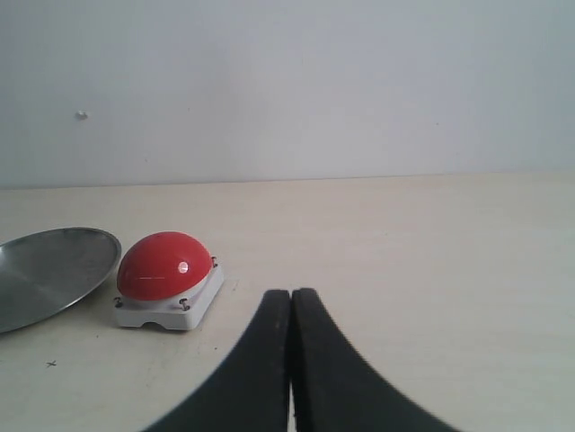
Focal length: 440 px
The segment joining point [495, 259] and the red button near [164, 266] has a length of 33.5 cm.
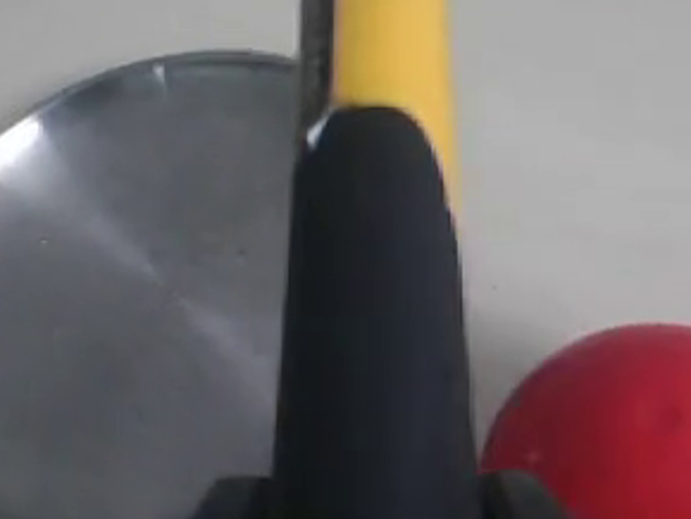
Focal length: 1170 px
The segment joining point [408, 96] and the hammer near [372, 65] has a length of 0.5 cm.
